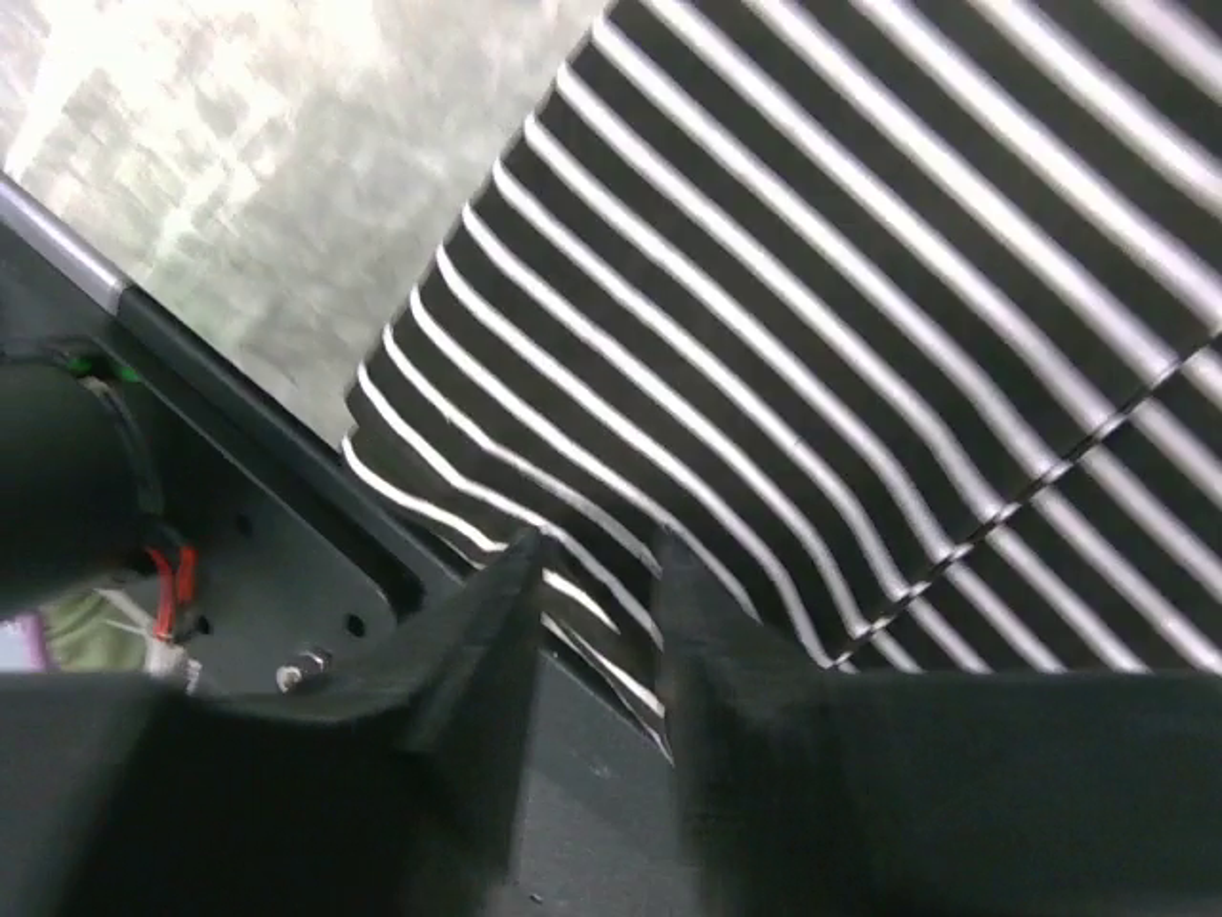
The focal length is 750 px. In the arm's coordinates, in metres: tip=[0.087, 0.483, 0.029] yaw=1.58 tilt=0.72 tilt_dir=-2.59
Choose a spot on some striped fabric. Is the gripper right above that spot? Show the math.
Striped fabric: at (833, 291)
Spot straight below the gripper: (625, 528)
Error right in the picture ≈ 0.040 m
Error up in the picture ≈ 0.051 m
Picture right, in the arm's axes = (cos(yaw), sin(yaw)) = (cos(1.58), sin(1.58)) = (-0.009, 1.000)
Picture up, in the arm's axes = (-sin(yaw), cos(yaw)) = (-1.000, -0.009)
Move = error right × picture right + error up × picture up = 0.040 × (-0.009, 1.000) + 0.051 × (-1.000, -0.009) = (-0.051, 0.040) m
Goal = tip + move = (0.087, 0.483) + (-0.051, 0.040) = (0.036, 0.523) m
Length of the move = √((-0.051)² + 0.040²) = 0.065 m
Lined up (within 0.02 m)? 0.065 ≥ 0.02, so no
